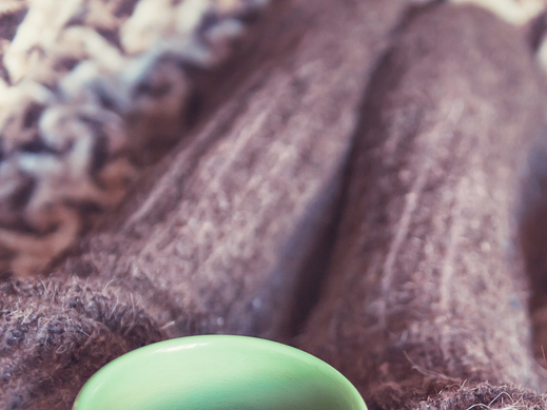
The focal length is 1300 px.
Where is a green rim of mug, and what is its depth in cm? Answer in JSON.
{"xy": [221, 350], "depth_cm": 39.4}
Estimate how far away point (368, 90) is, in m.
0.678
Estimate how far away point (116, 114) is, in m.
0.669
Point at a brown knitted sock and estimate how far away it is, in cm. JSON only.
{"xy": [178, 239], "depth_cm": 51.6}
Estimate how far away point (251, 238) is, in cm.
55.1
